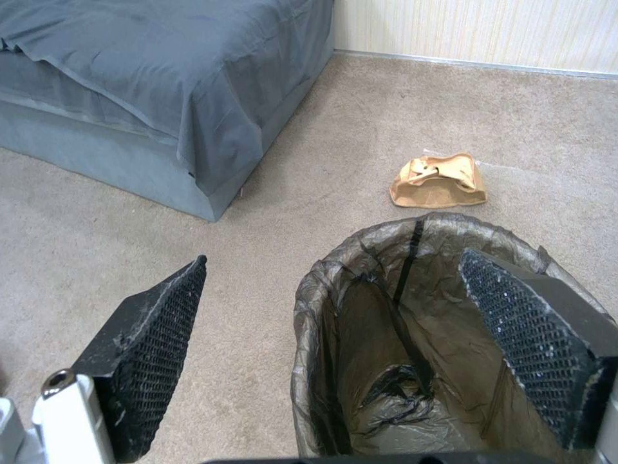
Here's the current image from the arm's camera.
**What is the distance between the camera and the point at (207, 104)? Roughly is fine.**
57 cm

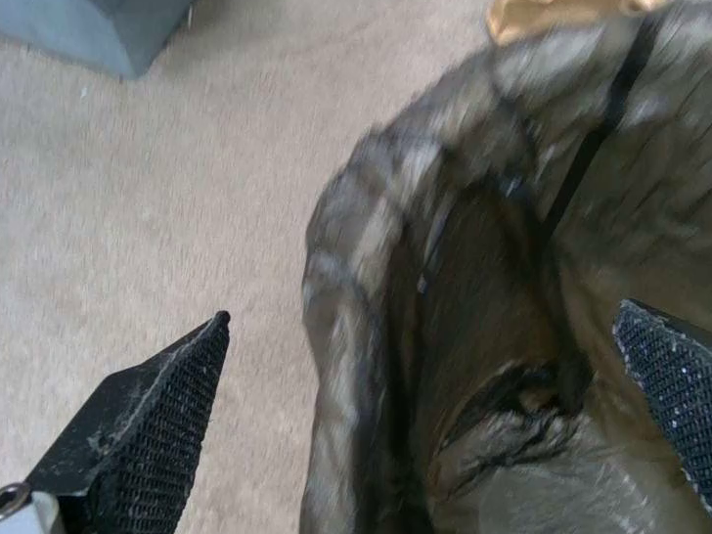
**What is the distance between the camera and the point at (59, 89)? Roughly is fine.**
58 cm

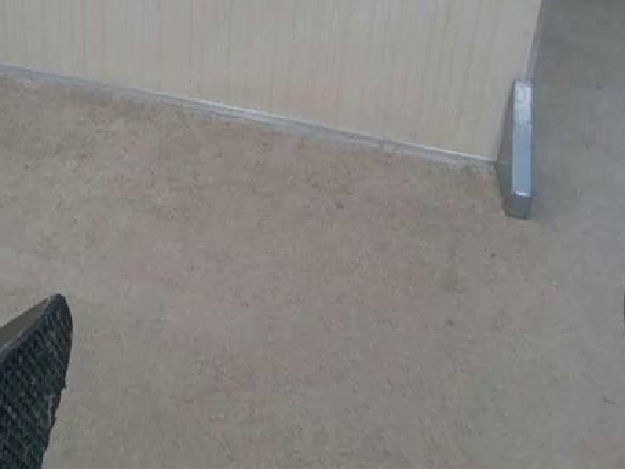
**What is the distance between the camera and the point at (459, 314)? Roughly is fine.**
77 cm

